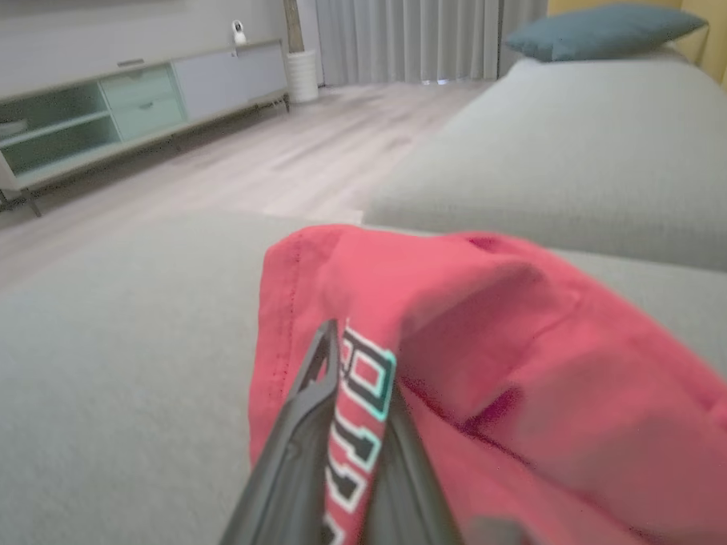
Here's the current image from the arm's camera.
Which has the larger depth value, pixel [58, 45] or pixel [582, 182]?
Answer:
pixel [58, 45]
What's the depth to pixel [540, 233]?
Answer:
19.2 inches
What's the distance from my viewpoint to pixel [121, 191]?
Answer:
74.0 inches
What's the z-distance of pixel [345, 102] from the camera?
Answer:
126.0 inches
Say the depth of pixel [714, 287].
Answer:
10.7 inches
